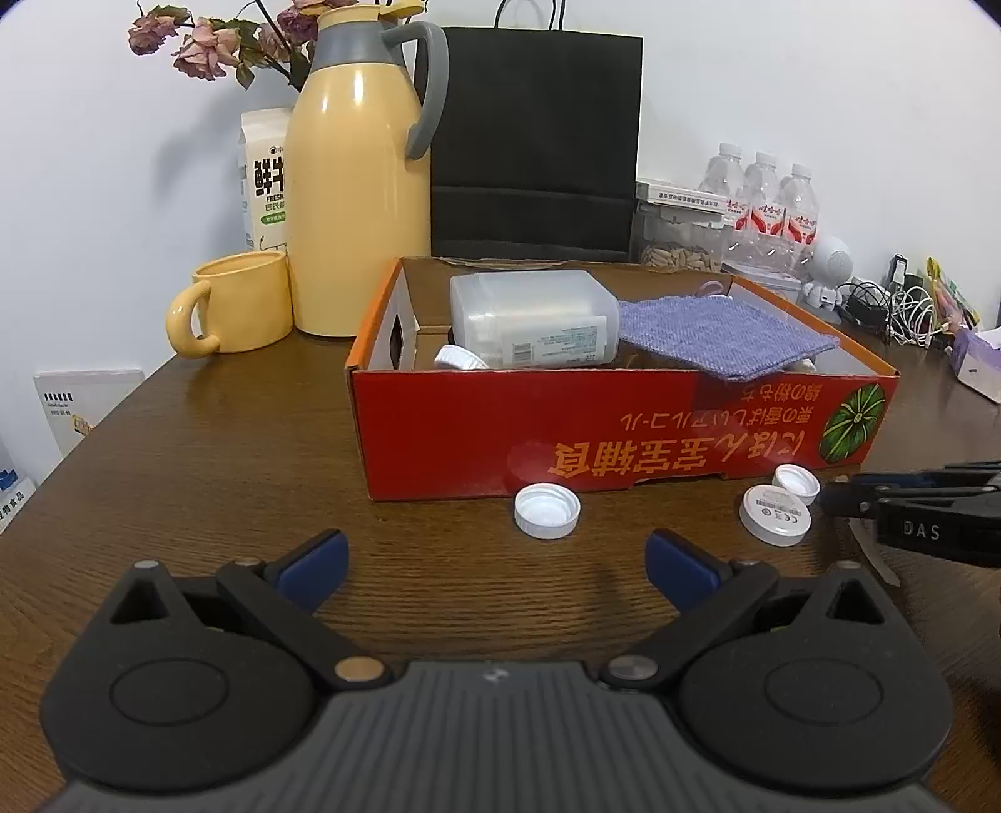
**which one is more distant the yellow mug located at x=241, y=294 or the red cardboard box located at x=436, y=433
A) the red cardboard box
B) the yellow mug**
B)

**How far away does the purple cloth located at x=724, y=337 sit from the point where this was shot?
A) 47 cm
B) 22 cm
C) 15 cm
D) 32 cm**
B)

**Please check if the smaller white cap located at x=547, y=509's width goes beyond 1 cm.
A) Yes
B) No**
A)

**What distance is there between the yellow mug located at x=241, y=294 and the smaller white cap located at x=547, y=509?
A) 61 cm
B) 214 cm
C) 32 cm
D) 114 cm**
C)

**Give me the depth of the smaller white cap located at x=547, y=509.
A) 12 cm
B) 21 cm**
B)

